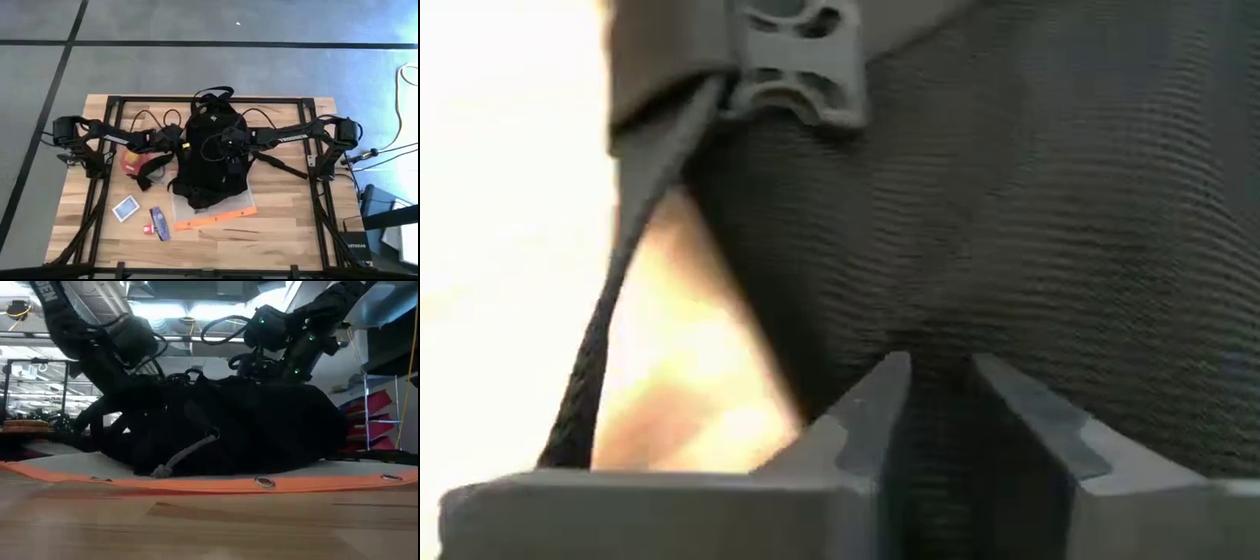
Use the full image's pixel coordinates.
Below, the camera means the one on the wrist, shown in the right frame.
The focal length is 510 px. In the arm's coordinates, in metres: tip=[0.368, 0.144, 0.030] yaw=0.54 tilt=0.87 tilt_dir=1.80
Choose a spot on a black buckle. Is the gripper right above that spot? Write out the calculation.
Black buckle: at (789, 63)
Going straight down, the gripper lands at: (923, 372)
Gap right in the image ≈ -0.037 m
Gap up in the image ≈ 0.070 m
Image right, in the arm's axes = (cos(yaw), sin(yaw)) = (cos(0.54), sin(0.54)) = (0.858, 0.514)
Image up, in the arm's axes = (-sin(yaw), cos(yaw)) = (-0.514, 0.858)
Move = gap right × image right + gap up × image up = -0.037 × (0.858, 0.514) + 0.070 × (-0.514, 0.858) = (-0.068, 0.041) m
New position = tip + move = (0.368, 0.144) + (-0.068, 0.041) = (0.300, 0.185) m
Length of the move = √((-0.068)² + 0.041²) = 0.079 m
Lined up (within 0.02 m)? 0.079 ≥ 0.02, so no
